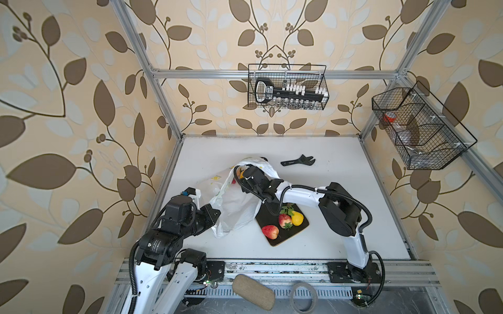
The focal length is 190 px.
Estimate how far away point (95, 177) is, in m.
0.647
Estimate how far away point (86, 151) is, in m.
0.614
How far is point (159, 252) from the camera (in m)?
0.437
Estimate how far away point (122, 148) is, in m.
0.772
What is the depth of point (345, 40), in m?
0.838
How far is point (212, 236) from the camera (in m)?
0.633
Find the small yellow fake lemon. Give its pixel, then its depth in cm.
(298, 218), 83.8 cm
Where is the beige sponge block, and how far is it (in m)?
(247, 287), 0.689 m
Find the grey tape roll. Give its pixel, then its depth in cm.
(313, 292), 72.2 cm
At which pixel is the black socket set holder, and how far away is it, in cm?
(265, 90), 85.5 cm
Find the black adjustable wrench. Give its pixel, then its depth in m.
(309, 161), 1.095 m
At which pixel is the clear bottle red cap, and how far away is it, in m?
(412, 151), 0.733 m
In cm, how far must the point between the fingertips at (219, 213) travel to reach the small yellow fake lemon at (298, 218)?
34.9
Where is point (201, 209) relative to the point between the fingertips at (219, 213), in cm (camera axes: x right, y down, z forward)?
-3.8, -3.7, -9.2
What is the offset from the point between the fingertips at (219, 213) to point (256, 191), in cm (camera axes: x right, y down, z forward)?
13.3, -7.3, 3.5
